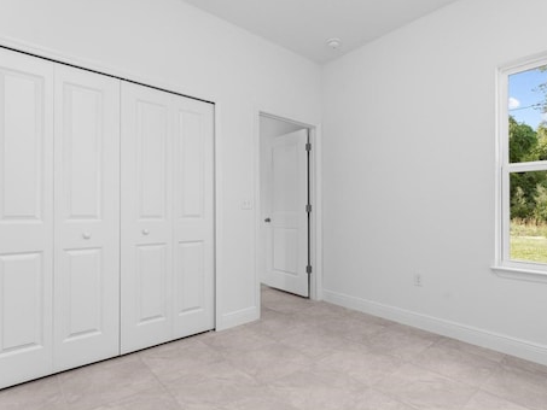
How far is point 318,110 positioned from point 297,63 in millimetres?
581

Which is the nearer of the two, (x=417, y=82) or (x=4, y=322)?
(x=4, y=322)

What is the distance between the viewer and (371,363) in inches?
91.3

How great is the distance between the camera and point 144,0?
2.81 m

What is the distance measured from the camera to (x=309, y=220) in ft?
13.6

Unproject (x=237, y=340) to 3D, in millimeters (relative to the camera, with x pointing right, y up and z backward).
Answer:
(-302, -1173, -2862)

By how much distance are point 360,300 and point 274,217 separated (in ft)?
5.72

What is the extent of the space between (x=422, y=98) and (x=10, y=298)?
352 centimetres

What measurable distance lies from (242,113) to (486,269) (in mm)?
2613

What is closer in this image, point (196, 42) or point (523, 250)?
point (523, 250)

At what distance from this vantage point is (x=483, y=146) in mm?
2581

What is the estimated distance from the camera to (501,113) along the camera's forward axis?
255 cm

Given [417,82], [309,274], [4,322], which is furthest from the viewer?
[309,274]

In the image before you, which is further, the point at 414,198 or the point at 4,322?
the point at 414,198

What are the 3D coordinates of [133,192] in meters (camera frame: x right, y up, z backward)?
(-1.07, 0.09, -2.70)

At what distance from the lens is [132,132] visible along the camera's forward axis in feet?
8.89

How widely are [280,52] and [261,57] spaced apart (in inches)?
11.7

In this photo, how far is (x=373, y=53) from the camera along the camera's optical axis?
11.5 ft

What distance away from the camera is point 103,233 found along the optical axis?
256 cm

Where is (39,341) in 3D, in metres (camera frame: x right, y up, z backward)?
(-1.51, -0.90, -2.29)

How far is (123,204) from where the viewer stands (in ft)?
8.71

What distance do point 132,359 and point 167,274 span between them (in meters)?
0.68

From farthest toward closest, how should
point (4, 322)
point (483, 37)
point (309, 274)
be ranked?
1. point (309, 274)
2. point (483, 37)
3. point (4, 322)
